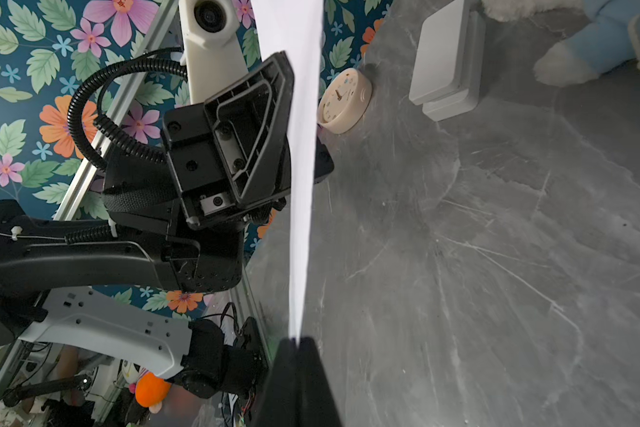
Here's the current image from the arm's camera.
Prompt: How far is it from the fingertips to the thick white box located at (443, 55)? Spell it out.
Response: four hundred thirty-one millimetres

